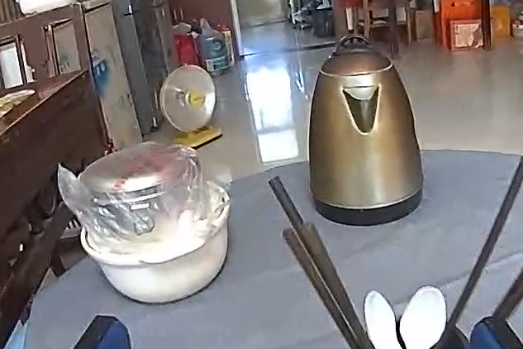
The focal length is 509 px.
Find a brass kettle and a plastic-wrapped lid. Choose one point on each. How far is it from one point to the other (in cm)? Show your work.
Brass kettle: pixel (362, 135), depth ≈ 60.7 cm
Plastic-wrapped lid: pixel (158, 235), depth ≈ 50.8 cm
Gap across the image ≈ 24.8 cm
Depth gap = 60.7 - 50.8 = 9.9 cm
Straight-line distance = √(gap across the image² + depth gap²) = √(24.8² + 9.9²) = 26.7 cm
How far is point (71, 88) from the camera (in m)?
0.84
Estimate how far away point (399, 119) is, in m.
0.62
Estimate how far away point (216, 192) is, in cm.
58.3
